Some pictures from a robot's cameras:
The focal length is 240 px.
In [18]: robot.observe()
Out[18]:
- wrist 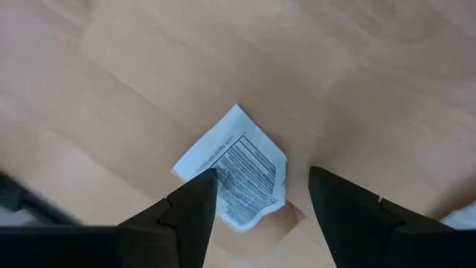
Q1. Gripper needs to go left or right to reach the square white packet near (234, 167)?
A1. left

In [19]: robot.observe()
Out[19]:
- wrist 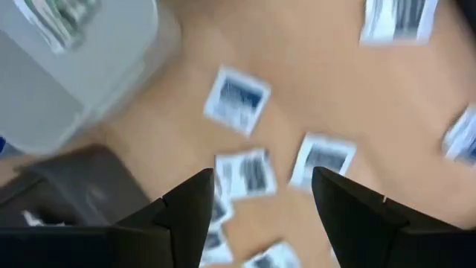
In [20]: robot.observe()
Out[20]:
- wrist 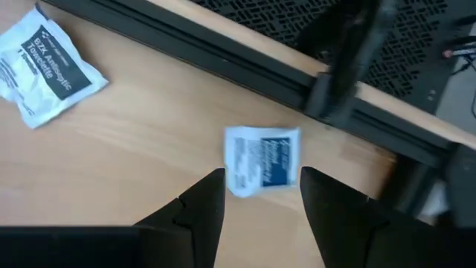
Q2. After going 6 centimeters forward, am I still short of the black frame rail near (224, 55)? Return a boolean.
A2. False

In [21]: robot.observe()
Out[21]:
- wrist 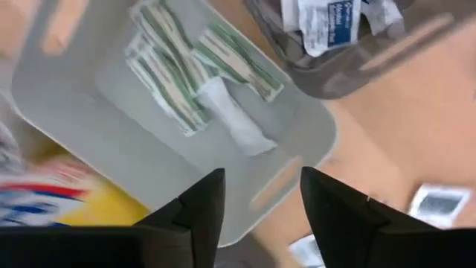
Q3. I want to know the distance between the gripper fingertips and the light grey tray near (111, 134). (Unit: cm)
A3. 16

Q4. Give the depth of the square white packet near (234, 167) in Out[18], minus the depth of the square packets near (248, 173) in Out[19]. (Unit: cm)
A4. -13

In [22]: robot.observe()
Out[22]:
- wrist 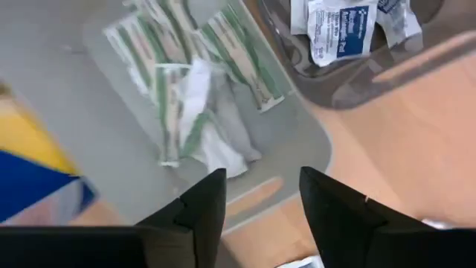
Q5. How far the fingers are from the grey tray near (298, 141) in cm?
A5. 11

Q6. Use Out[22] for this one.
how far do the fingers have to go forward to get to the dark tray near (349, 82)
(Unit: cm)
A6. 10

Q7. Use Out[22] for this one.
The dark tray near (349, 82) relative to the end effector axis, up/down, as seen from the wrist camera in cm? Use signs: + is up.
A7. 3

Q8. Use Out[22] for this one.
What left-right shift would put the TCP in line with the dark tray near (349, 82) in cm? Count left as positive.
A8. -8

